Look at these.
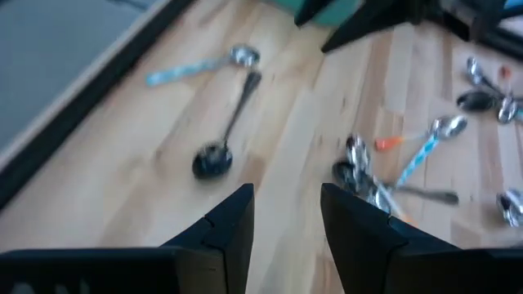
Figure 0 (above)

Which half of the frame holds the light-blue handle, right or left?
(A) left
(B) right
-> (B) right
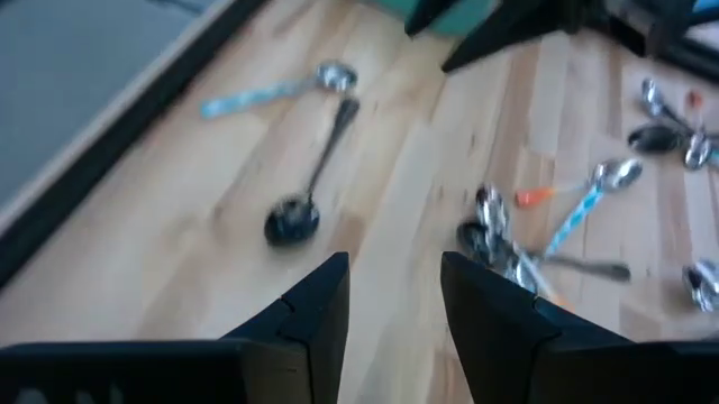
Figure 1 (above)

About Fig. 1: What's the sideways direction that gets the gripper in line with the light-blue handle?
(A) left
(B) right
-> (B) right
